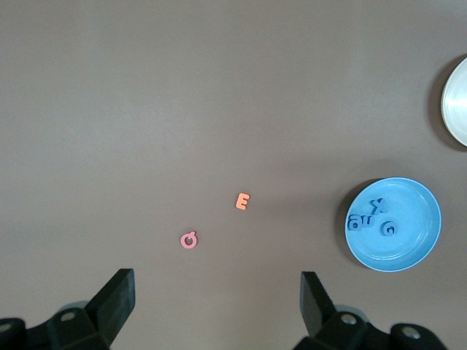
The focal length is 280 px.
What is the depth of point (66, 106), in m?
0.557
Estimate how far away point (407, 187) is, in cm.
57.4
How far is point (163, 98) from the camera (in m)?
0.558
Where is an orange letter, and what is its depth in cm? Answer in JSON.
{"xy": [242, 200], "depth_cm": 57.9}
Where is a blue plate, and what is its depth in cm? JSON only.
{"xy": [392, 222], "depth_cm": 58.7}
